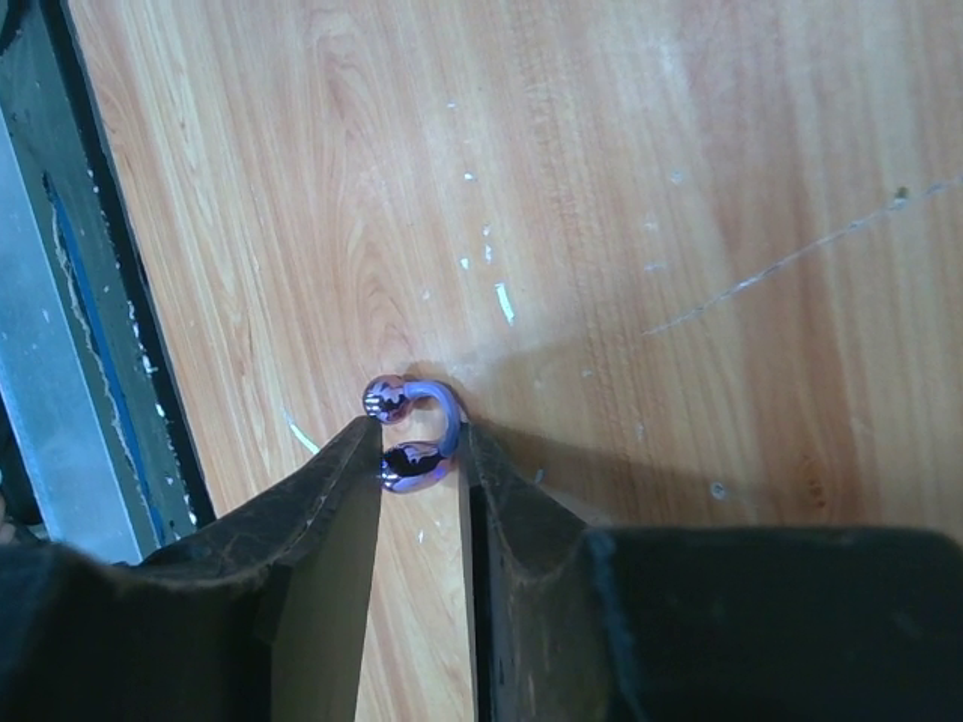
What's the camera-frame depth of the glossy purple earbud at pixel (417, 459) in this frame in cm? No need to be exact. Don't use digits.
Sixteen centimetres.
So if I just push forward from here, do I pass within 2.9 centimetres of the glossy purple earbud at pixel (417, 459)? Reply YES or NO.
YES.
